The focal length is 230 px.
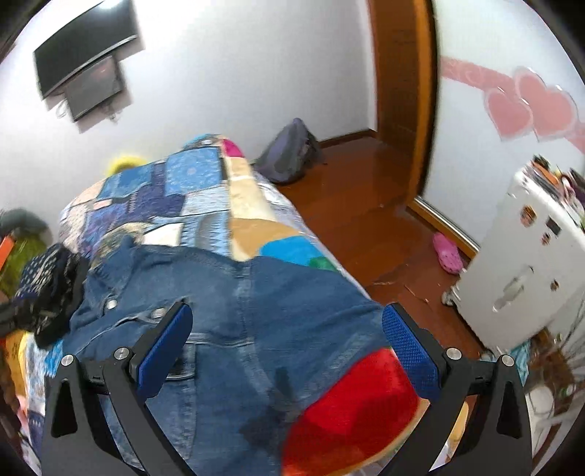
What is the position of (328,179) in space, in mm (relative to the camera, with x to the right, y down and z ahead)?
(291, -429, 1475)

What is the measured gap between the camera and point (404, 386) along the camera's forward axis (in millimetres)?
154

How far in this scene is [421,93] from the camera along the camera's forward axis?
67.5cm

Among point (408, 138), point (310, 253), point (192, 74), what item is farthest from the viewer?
point (408, 138)

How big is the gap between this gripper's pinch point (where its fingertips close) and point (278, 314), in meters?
0.118

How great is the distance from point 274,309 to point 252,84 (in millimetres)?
1538

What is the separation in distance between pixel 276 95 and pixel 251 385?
1683 millimetres

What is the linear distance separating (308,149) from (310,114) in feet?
1.318

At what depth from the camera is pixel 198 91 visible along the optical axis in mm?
1122

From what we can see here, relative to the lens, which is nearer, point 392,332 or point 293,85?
point 392,332

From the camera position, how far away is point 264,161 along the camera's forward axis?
146.0 cm

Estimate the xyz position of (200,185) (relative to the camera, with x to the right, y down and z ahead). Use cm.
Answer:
(-26.1, -17.8, 65.1)

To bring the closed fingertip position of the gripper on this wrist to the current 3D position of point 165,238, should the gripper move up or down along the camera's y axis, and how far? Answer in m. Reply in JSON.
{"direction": "up", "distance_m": 0.045}

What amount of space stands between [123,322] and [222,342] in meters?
0.155

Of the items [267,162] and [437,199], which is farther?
[267,162]

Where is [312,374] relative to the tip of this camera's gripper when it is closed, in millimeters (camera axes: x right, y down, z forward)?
(24, 83, 52)

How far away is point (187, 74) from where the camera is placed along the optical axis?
1012mm

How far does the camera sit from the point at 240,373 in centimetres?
18.4

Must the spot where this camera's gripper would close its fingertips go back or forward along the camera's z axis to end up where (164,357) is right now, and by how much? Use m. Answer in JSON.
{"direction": "back", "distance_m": 0.056}

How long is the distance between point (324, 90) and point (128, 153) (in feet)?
4.975

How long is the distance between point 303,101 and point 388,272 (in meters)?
1.373

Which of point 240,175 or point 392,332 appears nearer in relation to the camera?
point 392,332

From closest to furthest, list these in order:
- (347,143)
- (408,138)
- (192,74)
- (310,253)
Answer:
(310,253) → (192,74) → (408,138) → (347,143)

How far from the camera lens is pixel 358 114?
5.756 feet

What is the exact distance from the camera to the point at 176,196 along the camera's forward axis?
0.609m

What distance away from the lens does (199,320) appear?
0.234 meters

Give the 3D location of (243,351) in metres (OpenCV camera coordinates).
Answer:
(-0.042, 0.108, 0.205)
